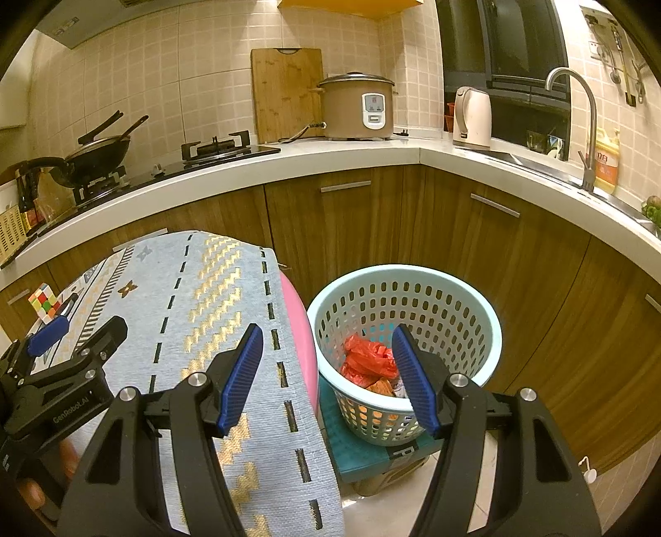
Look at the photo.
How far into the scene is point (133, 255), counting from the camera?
Estimated at 38.4 cm.
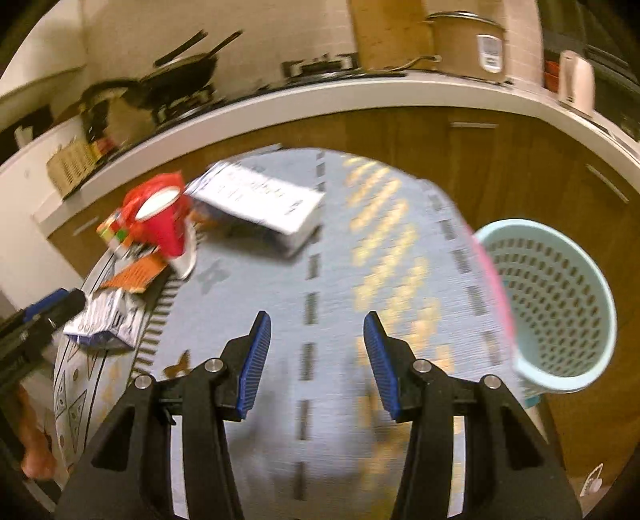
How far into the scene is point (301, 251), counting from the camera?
Estimated at 22.2 cm.
